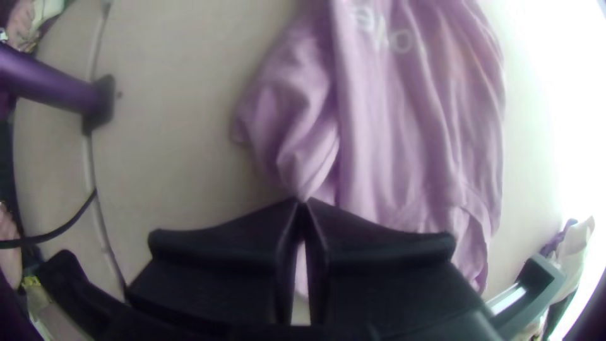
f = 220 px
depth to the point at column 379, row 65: 0.14 m.
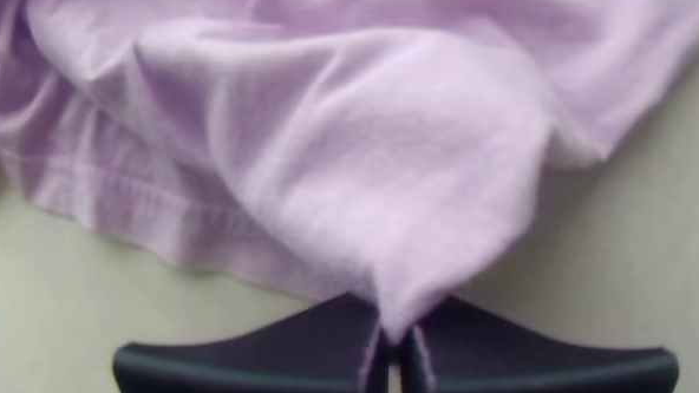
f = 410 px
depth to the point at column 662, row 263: 0.12 m.
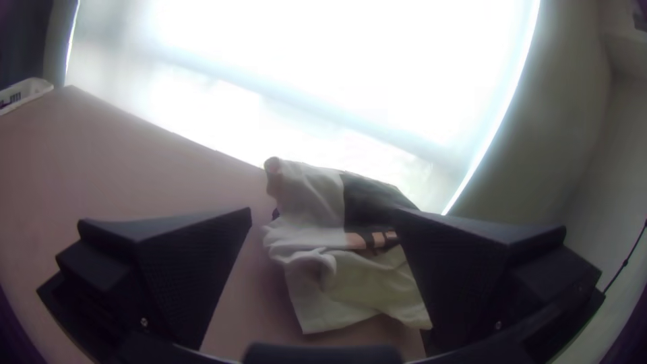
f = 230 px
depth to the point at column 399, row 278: 0.29 m.
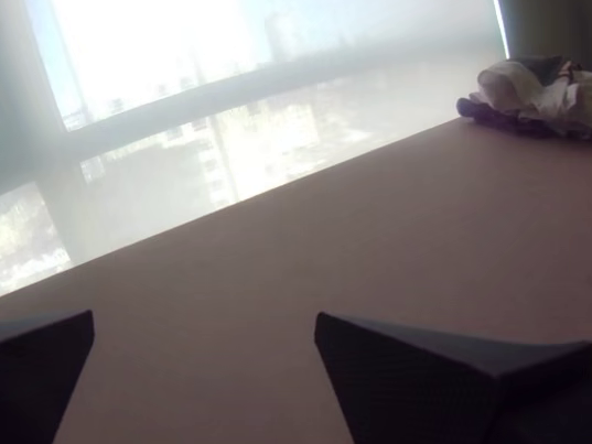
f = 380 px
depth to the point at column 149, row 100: 0.61 m.
